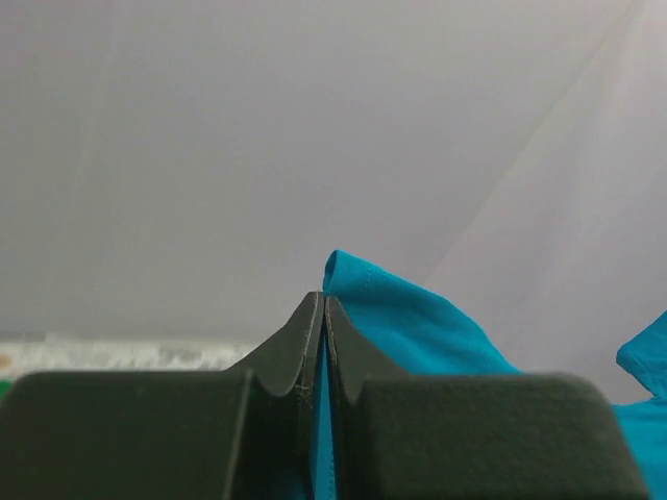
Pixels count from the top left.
Checking the surface at (332, 197) against the surface at (175, 44), the one with less depth is the surface at (175, 44).
When the surface at (167, 111) and the surface at (215, 295) are compared by camera distance, the farther is the surface at (215, 295).
In camera coordinates, the surface at (267, 88) has a depth of 59.1 centimetres.
The camera sees the surface at (48, 158) at a depth of 51.4 centimetres.
In this image, the depth of the surface at (520, 82) is roughly 81.4 centimetres.
Measured in 3D, the distance from the surface at (332, 197) to the surface at (175, 44) is 36.4 centimetres.
